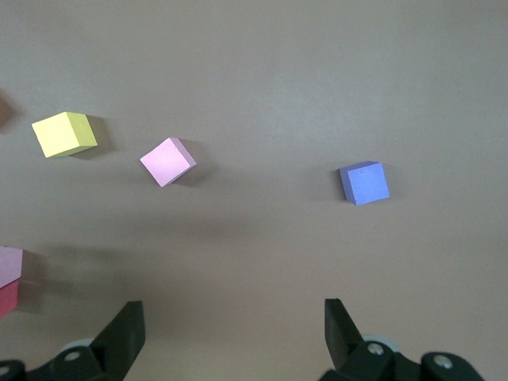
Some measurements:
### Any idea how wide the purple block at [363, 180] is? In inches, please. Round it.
3

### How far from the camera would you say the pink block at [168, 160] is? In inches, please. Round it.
20

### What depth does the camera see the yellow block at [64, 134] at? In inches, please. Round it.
20

